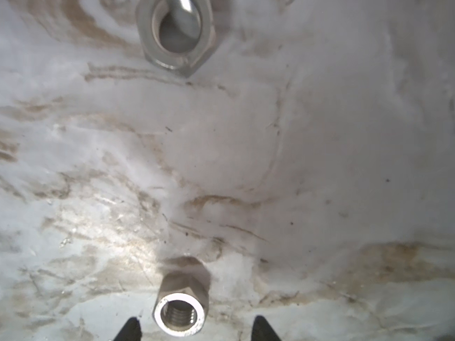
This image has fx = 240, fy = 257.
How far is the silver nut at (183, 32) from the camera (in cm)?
7.8
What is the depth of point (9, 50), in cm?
8.9
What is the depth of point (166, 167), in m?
0.099
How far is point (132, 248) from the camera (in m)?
0.112
